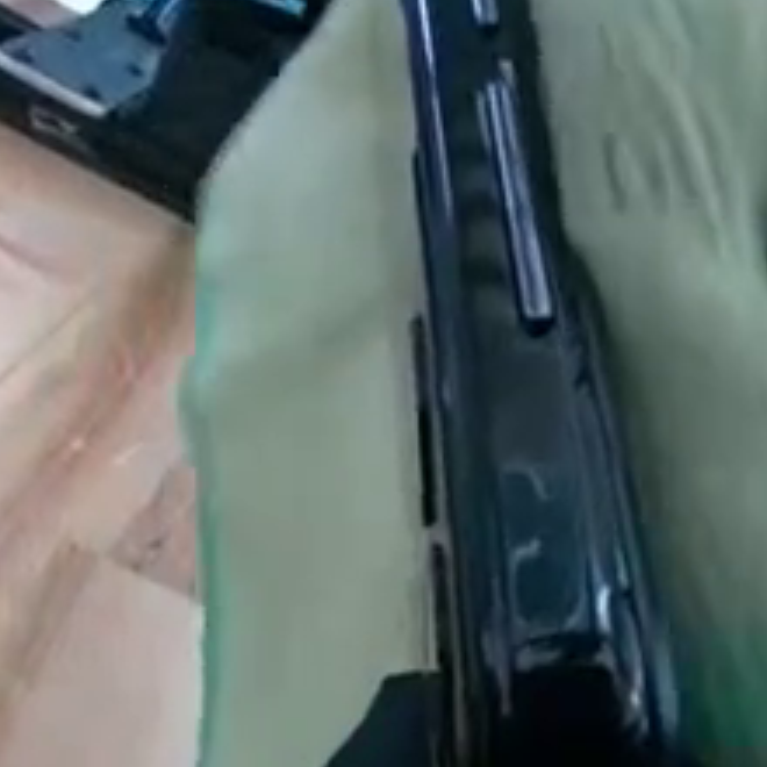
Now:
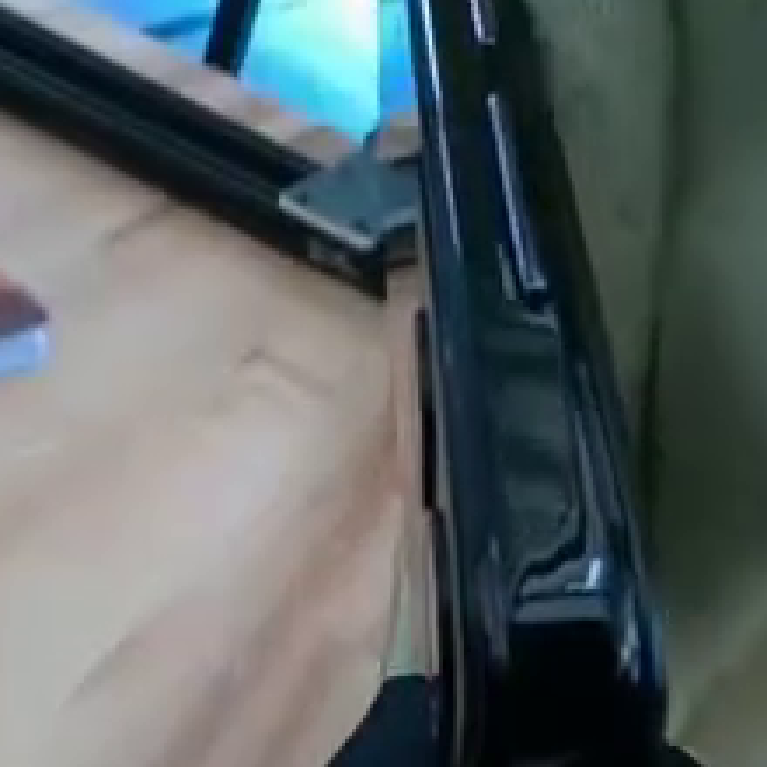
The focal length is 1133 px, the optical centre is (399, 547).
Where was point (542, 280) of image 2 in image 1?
moved
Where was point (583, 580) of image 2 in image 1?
moved
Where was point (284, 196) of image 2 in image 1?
out of view
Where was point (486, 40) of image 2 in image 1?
moved
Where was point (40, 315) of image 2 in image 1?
out of view
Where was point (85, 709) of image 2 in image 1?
out of view
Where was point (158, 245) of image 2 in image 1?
out of view
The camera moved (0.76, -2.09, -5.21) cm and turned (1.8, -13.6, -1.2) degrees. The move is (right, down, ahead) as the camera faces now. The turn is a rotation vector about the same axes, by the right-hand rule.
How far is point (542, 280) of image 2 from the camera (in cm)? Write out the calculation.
In image 1: it moved, so can't triangulate
Depth by eye ≈ 8.7 cm
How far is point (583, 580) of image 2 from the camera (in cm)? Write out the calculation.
In image 1: it moved, so can't triangulate
Depth by eye ≈ 7.1 cm
